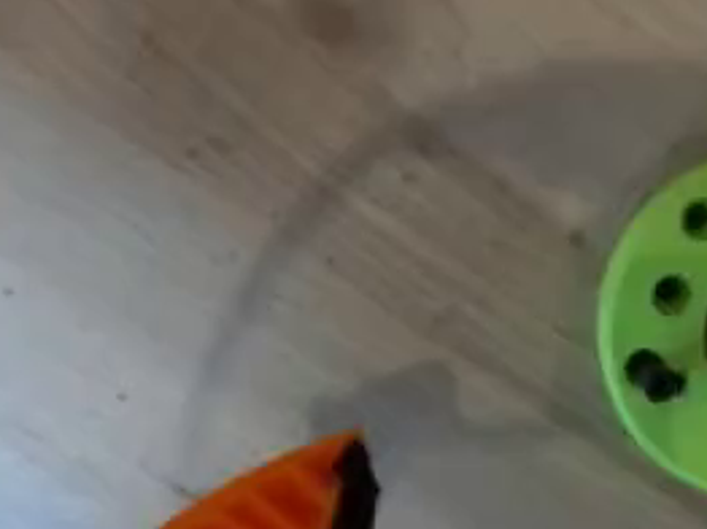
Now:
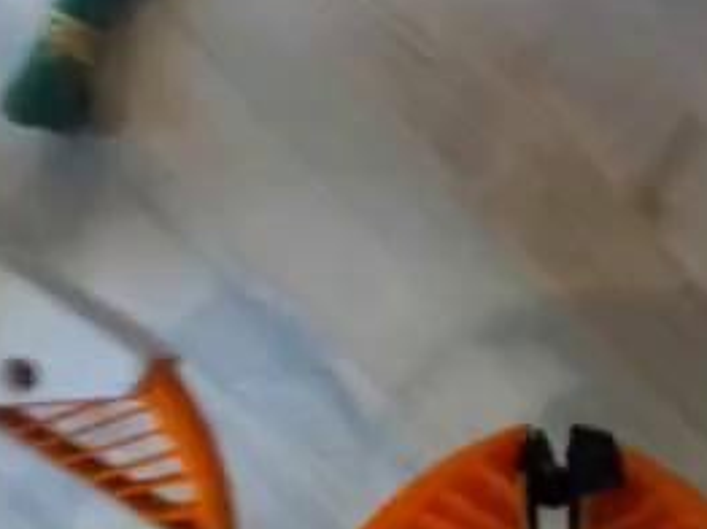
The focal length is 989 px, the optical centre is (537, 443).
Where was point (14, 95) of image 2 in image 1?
out of view
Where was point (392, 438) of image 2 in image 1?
[29, 498]
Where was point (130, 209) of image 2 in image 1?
out of view
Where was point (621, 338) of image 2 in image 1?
[340, 255]
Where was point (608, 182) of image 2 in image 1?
out of view
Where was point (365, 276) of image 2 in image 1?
out of view
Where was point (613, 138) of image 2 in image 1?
out of view
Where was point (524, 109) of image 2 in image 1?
out of view
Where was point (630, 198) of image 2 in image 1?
[282, 8]
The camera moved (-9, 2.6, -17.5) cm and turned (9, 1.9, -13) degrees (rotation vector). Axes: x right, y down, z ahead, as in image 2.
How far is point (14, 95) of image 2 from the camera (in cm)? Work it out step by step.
Match in image 1: out of view, so can't triangulate
Estimated depth ~ 39.8 cm
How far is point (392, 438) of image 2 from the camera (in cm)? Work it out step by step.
Match in image 1: (29, 498)
Lens distortion: small
Corrected for the turn = (29, 498) rotated by (-9, -1.9, 13) degrees = (-37, 533)
Parallax in x = -37 - 392 = -429 px
Pixels from centre = -37 - 537 = -574 px
Depth = (focal length * move right - pixels from centre * move ahead) / parallax = (989 * (-9) - (-574) * (-17.5)) / (-429) = (-8901 - 10045) / (-429) = -18946 / (-429) = 44.2 cm
